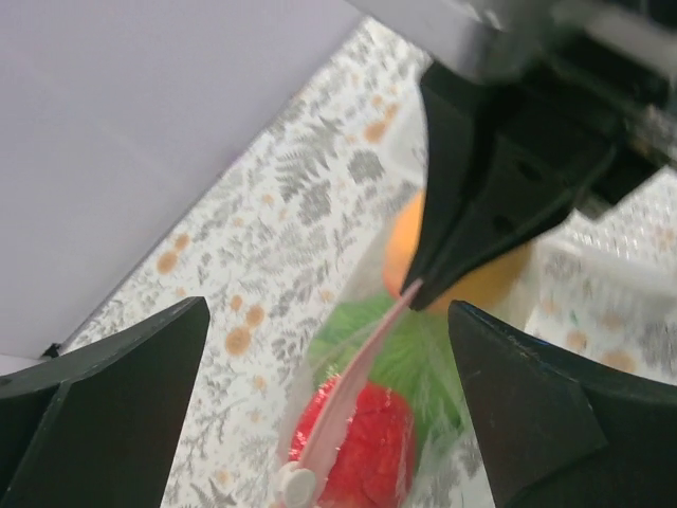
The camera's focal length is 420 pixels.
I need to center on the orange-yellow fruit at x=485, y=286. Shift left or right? Right.
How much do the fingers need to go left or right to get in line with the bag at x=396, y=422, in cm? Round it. Right: 3 centimetres.
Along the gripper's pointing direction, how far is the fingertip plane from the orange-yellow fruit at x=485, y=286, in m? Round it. 0.04 metres.
